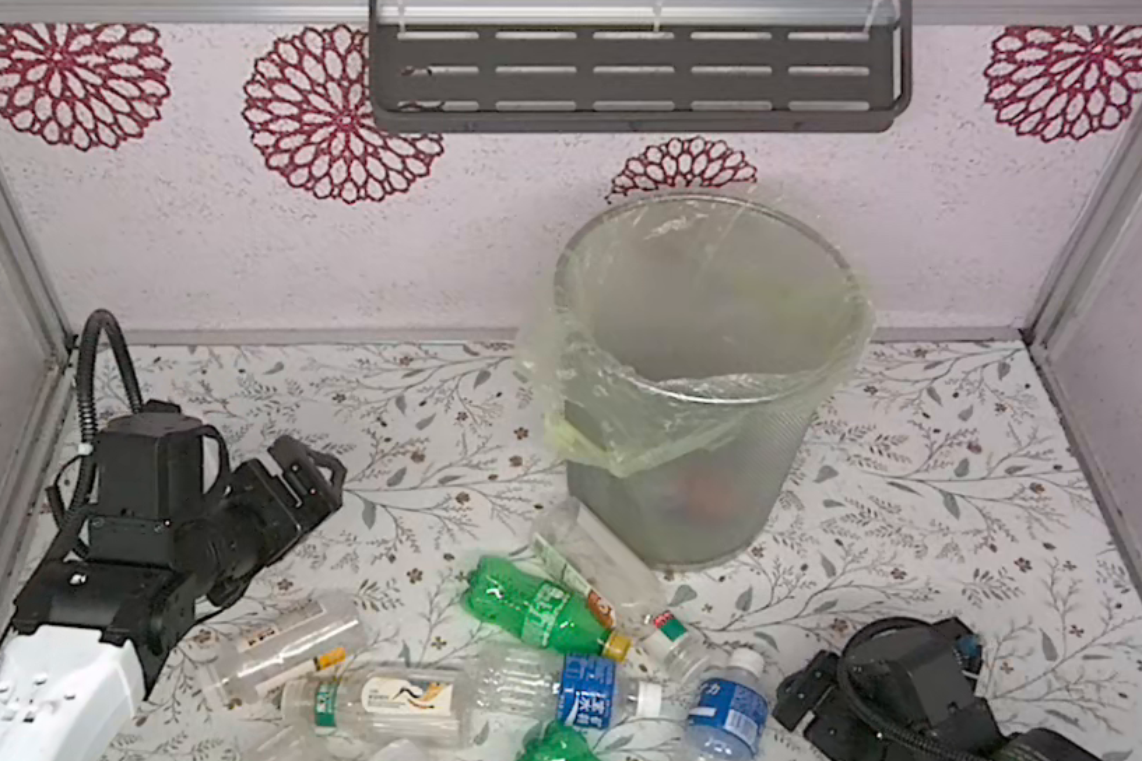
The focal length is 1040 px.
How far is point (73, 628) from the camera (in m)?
0.549
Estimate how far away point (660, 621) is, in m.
0.943
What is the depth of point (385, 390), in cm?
118.5
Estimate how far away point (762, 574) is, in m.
1.034
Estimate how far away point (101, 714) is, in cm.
53.3
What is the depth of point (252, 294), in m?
1.230
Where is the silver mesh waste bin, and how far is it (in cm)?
(696, 372), 81.2 cm
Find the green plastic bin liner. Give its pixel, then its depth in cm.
(632, 365), 82.0 cm
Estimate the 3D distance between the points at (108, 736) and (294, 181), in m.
0.716
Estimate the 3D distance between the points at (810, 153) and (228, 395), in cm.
69.2
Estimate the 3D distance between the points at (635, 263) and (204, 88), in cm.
46.1
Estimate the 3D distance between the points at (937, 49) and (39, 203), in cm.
94.2
